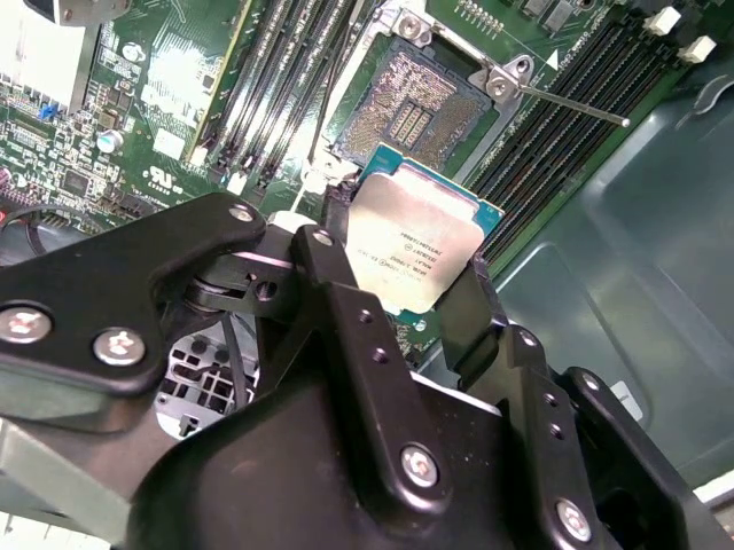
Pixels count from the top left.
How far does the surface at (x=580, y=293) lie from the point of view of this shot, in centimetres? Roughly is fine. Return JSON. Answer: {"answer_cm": 20}
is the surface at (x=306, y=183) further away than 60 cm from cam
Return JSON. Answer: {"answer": false}
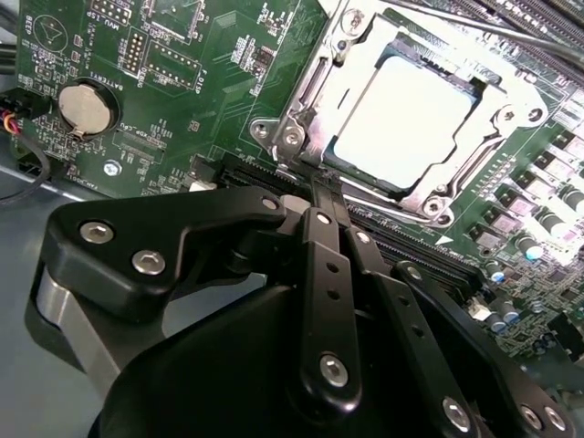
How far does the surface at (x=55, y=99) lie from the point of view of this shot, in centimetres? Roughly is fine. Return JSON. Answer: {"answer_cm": 15}
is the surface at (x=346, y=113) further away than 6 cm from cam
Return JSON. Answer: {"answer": true}
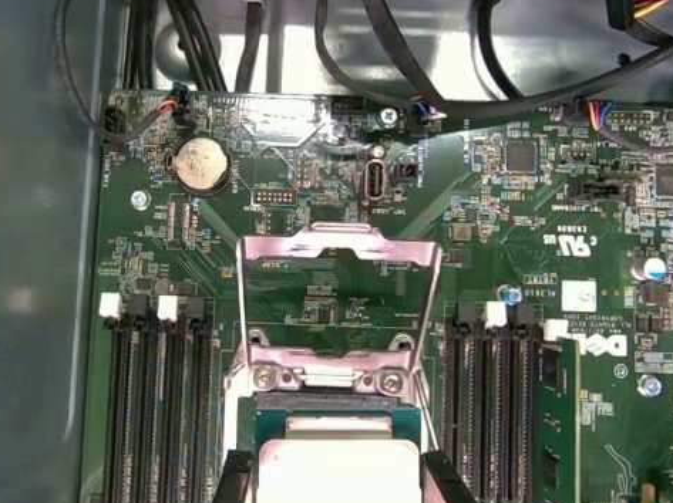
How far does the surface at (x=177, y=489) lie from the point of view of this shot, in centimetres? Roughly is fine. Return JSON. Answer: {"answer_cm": 21}
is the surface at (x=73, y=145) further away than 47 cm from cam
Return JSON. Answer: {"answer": false}
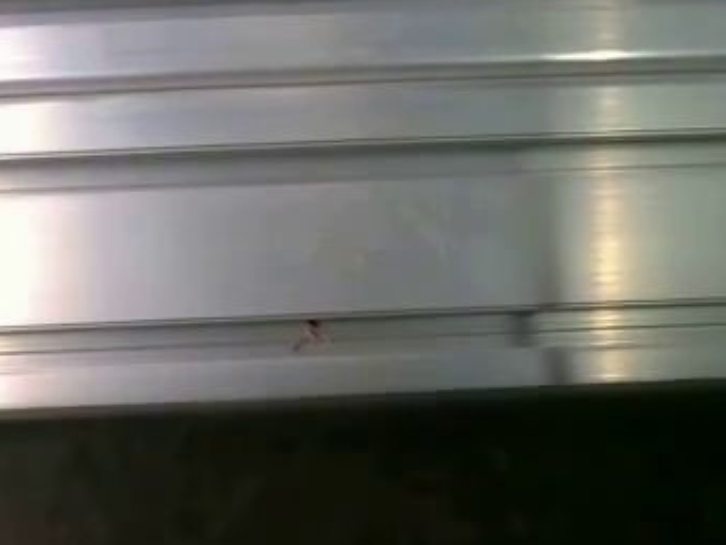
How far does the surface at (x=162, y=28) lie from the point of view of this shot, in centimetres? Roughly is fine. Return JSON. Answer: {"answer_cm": 19}
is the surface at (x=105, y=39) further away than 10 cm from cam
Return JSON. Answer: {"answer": true}
